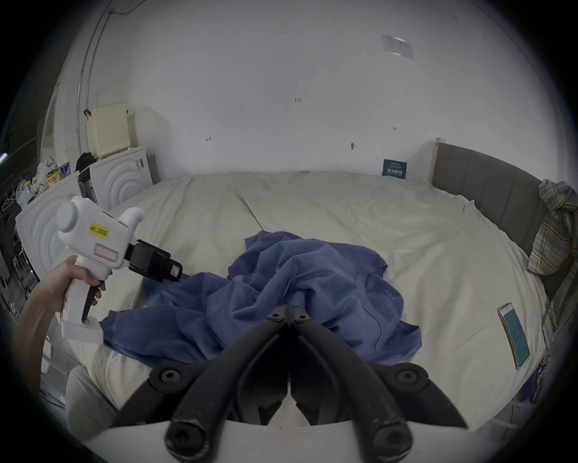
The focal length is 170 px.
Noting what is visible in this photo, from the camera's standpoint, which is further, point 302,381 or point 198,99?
point 198,99

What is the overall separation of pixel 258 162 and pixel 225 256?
2.979 feet

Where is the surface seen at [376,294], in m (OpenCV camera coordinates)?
(0.135, 0.096, 0.231)

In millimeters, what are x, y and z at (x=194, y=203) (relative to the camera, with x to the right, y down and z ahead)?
(-364, -109, 594)

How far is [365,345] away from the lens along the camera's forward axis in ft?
0.498

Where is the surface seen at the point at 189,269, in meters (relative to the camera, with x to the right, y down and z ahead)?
(-0.202, 0.077, 0.305)

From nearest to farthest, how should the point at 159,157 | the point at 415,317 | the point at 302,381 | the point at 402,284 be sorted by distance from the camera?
the point at 302,381 → the point at 415,317 → the point at 402,284 → the point at 159,157

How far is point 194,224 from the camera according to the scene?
45.5cm

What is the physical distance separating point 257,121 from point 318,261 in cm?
107.6

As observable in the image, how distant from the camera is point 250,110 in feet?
2.968

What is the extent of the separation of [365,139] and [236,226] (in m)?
0.953

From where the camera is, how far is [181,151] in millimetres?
1097

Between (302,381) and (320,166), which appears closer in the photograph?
(302,381)

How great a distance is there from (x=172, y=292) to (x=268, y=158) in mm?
1020

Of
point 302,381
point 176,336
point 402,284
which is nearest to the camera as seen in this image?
point 302,381

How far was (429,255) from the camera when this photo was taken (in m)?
0.309

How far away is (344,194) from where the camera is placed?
0.620m

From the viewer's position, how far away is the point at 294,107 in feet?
2.850

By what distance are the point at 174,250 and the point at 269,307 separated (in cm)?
32.3

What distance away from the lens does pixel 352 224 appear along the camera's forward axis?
17.09 inches

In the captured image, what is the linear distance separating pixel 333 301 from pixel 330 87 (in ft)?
3.700

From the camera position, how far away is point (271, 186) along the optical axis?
0.713 meters
